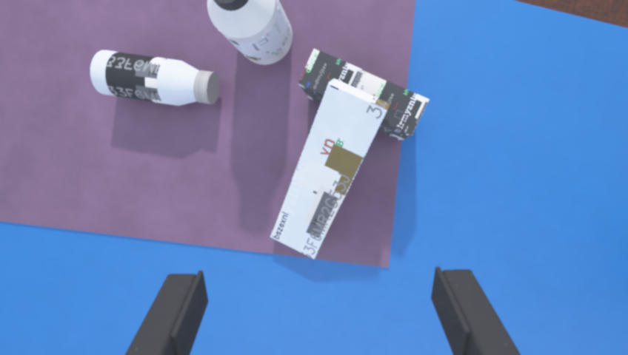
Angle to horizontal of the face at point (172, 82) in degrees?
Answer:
22
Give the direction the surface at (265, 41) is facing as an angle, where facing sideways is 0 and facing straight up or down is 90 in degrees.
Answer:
0
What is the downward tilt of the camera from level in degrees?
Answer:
83
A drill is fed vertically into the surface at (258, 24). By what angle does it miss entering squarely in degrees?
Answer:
57
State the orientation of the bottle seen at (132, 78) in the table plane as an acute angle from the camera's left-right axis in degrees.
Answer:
9
